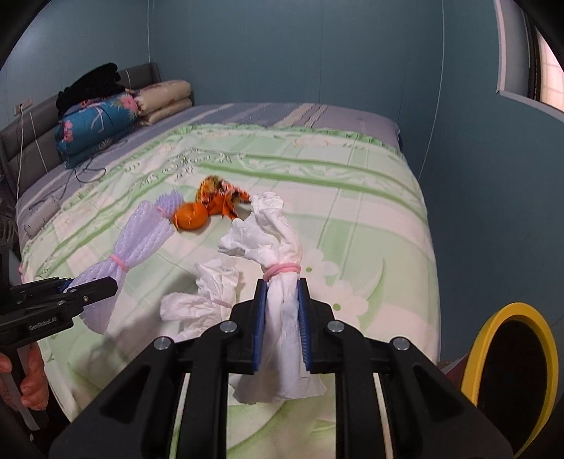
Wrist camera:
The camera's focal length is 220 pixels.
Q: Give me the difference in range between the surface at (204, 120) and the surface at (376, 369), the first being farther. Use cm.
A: 108.6
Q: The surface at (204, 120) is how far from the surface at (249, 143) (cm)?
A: 75.0
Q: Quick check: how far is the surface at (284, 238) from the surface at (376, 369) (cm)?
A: 9.1
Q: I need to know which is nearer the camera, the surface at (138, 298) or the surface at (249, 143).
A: surface at (138, 298)
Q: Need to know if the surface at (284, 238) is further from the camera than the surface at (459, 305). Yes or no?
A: No
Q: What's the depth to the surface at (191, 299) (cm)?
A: 20.1
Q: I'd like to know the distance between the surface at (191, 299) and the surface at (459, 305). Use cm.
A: 84.4
